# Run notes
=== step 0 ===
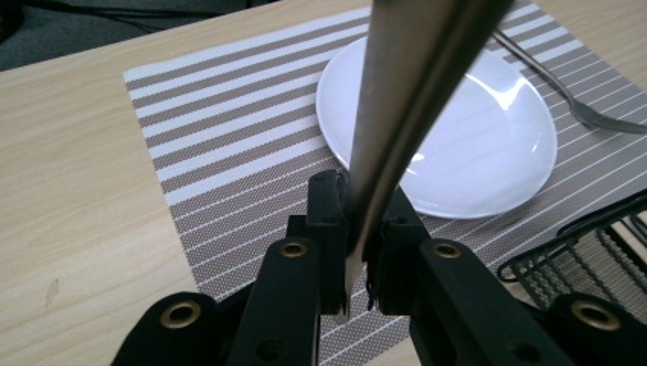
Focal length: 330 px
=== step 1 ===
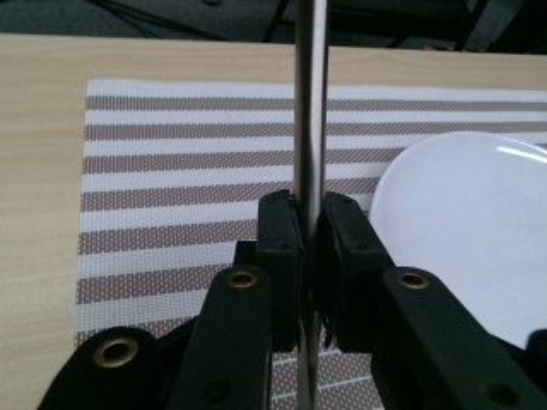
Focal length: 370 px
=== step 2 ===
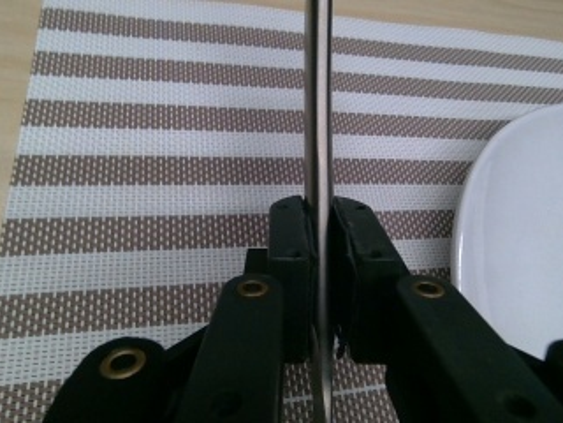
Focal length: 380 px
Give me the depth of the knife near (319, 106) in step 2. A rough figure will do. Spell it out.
three inches
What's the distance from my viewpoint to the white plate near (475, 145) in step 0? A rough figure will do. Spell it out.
eleven inches
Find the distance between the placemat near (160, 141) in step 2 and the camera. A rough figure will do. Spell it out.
five inches
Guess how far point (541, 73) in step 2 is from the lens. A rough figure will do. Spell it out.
eight inches
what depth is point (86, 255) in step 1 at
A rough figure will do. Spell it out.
six inches
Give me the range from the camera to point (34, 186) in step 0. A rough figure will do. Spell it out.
nine inches
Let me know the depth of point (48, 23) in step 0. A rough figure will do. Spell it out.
forty-nine inches
